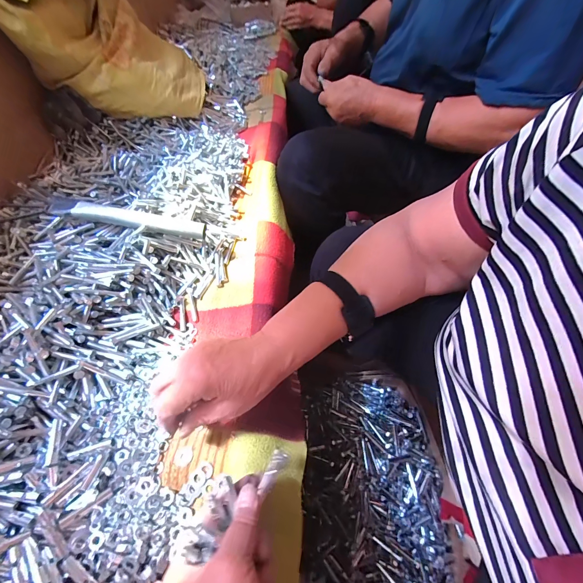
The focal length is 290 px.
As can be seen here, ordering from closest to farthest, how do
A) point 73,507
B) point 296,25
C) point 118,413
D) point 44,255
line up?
point 73,507 → point 118,413 → point 44,255 → point 296,25

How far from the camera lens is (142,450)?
1.034ft

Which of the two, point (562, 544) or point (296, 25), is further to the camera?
point (296, 25)

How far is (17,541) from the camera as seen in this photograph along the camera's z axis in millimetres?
255

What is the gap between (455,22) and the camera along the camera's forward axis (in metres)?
0.470

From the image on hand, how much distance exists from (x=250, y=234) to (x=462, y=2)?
1.635 feet

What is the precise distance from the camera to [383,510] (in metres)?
0.485

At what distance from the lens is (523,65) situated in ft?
1.349

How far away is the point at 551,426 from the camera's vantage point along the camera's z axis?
19.7 centimetres

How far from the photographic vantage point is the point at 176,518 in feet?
0.953

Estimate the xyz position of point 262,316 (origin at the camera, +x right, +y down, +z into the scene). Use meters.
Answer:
(-0.040, 0.035, 0.402)

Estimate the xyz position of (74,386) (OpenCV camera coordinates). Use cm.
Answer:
(-25.6, 11.2, 34.1)

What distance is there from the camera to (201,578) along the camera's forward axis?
195 millimetres

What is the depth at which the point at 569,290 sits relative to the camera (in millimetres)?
198

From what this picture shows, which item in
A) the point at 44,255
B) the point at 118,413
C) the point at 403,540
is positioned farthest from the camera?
the point at 403,540

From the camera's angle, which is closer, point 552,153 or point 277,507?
point 552,153

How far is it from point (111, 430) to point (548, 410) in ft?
1.341

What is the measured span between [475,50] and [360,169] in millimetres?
245

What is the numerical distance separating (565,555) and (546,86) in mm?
550

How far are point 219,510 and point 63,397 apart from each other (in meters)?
0.231

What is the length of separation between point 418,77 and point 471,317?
0.499 m

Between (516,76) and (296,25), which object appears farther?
(296,25)

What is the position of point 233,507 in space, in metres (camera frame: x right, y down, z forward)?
(-0.048, 0.178, 0.238)
